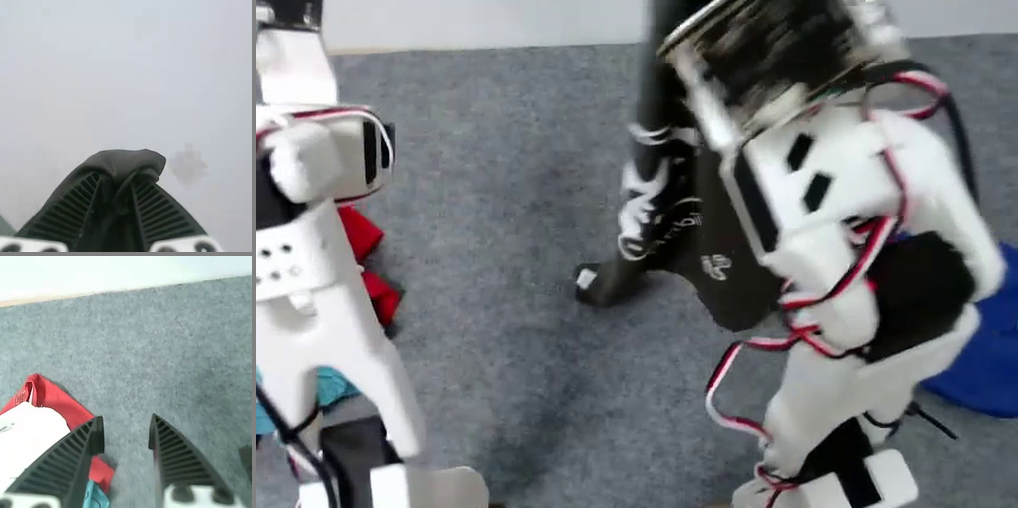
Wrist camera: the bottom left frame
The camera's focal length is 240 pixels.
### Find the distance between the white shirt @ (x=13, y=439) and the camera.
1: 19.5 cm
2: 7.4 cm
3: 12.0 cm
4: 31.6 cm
4

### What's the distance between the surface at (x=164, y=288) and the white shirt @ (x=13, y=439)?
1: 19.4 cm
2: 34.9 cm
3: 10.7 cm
2

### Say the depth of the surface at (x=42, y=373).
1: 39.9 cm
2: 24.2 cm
1

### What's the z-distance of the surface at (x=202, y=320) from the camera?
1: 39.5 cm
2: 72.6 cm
1

